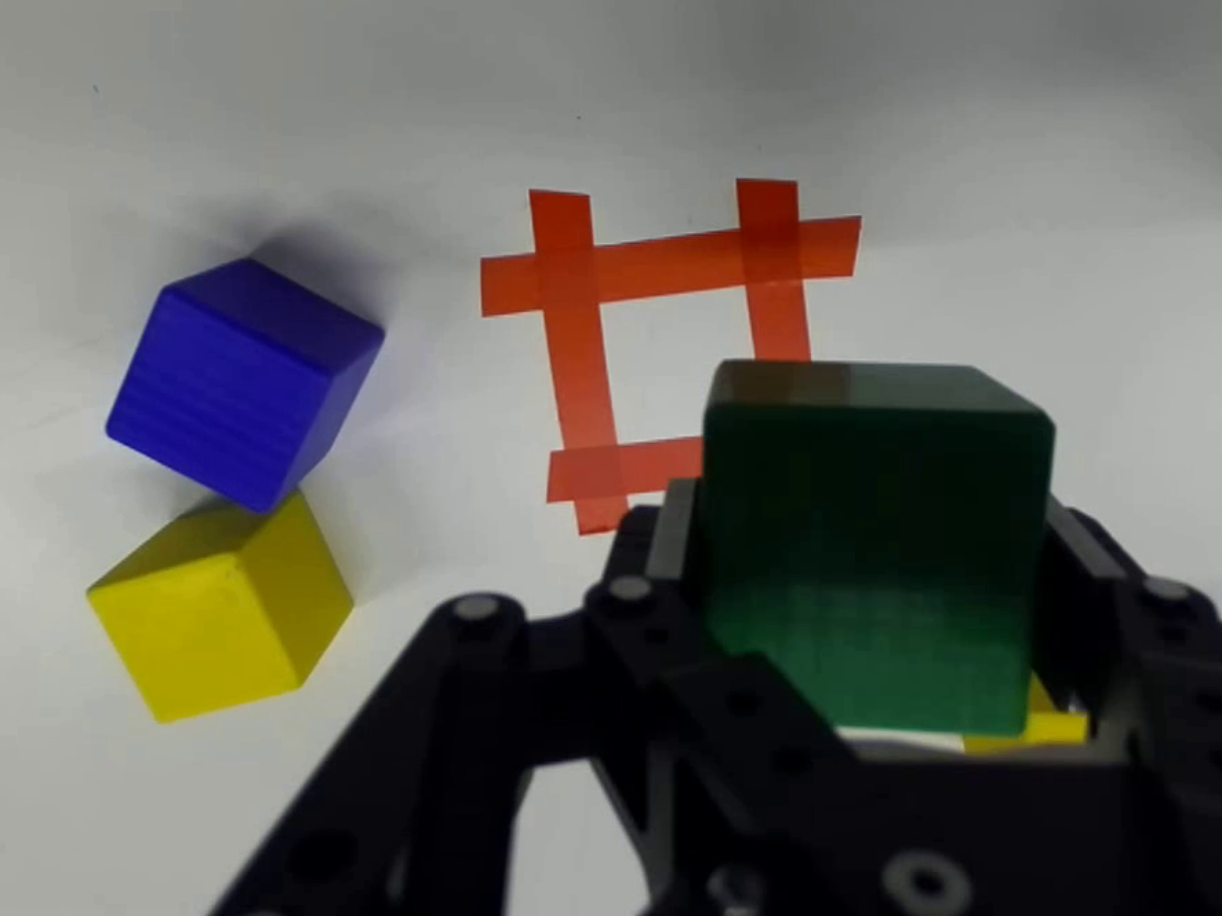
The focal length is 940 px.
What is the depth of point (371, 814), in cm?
8.6
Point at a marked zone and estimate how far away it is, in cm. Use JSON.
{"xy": [669, 264], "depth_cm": 29.6}
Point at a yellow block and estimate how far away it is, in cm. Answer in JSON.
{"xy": [210, 621], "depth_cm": 28.2}
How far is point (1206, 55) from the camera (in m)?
0.274
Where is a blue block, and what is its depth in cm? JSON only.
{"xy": [236, 385], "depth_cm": 25.8}
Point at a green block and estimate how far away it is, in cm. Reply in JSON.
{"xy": [884, 570], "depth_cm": 14.3}
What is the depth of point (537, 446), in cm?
31.6
